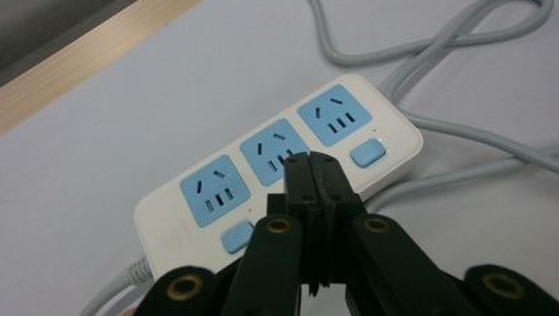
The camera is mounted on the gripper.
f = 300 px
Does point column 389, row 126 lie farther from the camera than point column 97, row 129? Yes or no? no
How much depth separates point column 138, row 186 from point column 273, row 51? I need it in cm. 3.6 centimeters
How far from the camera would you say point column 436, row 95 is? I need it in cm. 21.1 centimeters
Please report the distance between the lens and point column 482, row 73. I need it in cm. 21.2 centimeters
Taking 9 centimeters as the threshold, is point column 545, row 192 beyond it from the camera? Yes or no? yes
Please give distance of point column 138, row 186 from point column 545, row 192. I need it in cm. 26.3 centimeters
